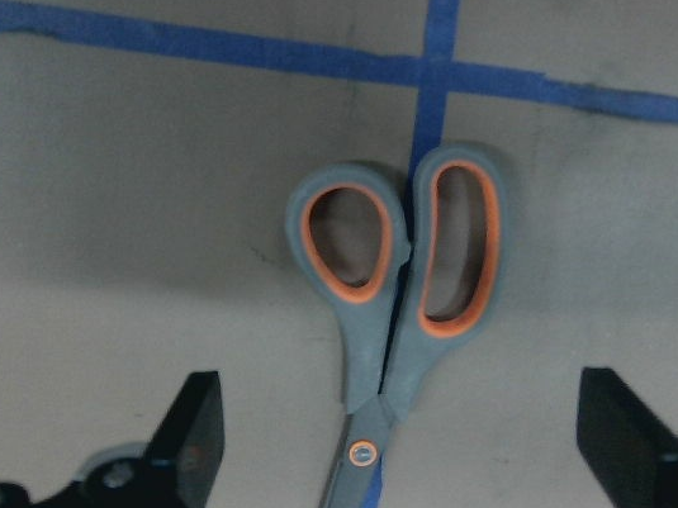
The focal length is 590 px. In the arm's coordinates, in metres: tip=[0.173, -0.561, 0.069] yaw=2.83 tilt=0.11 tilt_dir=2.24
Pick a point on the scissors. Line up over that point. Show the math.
Scissors: at (379, 392)
Where the gripper would land: (379, 305)
Offset right in the picture ≈ 0.000 m
Offset up in the picture ≈ -0.036 m
Picture right, in the arm's axes = (cos(yaw), sin(yaw)) = (cos(2.83), sin(2.83)) = (-0.952, 0.307)
Picture up, in the arm's axes = (-sin(yaw), cos(yaw)) = (-0.307, -0.952)
Move = offset right × picture right + offset up × picture up = 0.000 × (-0.952, 0.307) + (-0.036) × (-0.307, -0.952) = (0.011, 0.034) m
New position = tip + move = (0.173, -0.561) + (0.011, 0.034) = (0.184, -0.527) m
Distance to move = √(0.011² + 0.034²) = 0.036 m
Lined up before moving (within 0.02 m)? 0.036 ≥ 0.02, so no
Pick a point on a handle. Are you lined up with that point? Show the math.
Handle: at (421, 338)
Where the gripper would land: (379, 305)
Offset right in the picture ≈ 0.015 m
Offset up in the picture ≈ -0.014 m
Picture right, in the arm's axes = (cos(yaw), sin(yaw)) = (cos(2.83), sin(2.83)) = (-0.952, 0.307)
Picture up, in the arm's axes = (-sin(yaw), cos(yaw)) = (-0.307, -0.952)
Move = offset right × picture right + offset up × picture up = 0.015 × (-0.952, 0.307) + (-0.014) × (-0.307, -0.952) = (-0.010, 0.018) m
New position = tip + move = (0.173, -0.561) + (-0.010, 0.018) = (0.163, -0.543) m
Distance to move = √((-0.010)² + 0.018²) = 0.021 m
Lined up (within 0.02 m)? 0.021 ≥ 0.02, so no
